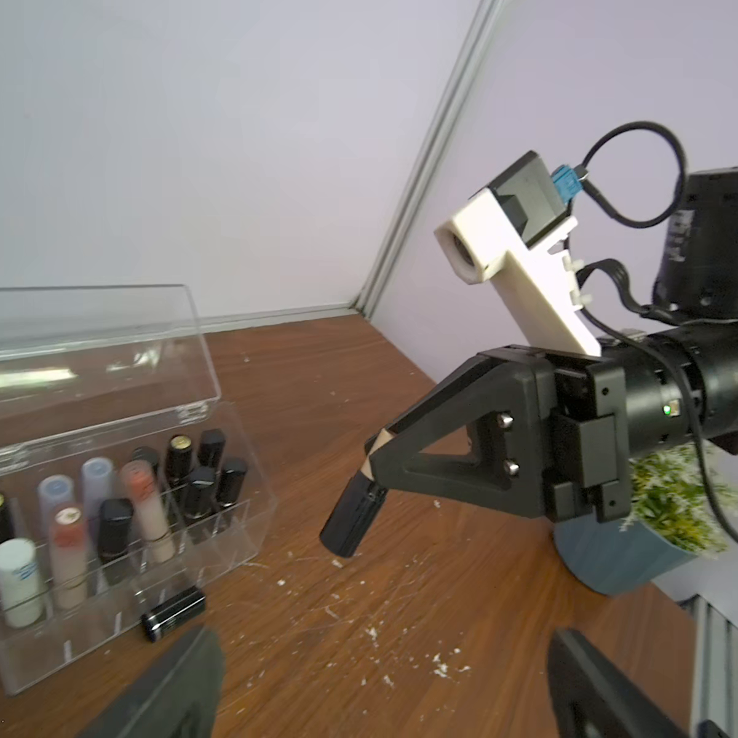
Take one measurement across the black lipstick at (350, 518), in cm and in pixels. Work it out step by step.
Physical size ≈ 4.1 cm
Edge pixels: (332, 553), (372, 481)
Size in pixels = √((372 - 332)² + (553 - 481)²) = 82 px
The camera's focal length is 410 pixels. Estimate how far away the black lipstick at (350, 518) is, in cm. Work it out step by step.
Distance from the camera = focal length × physical size / size in pixels = 410 × 4.1 / 82 = 20.5 cm
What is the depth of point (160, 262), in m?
0.511
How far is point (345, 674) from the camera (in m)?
0.333
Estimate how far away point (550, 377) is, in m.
0.175
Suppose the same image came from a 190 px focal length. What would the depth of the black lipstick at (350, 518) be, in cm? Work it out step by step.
Distance from the camera = focal length × physical size / size in pixels = 190 × 4.1 / 82 = 9.5 cm
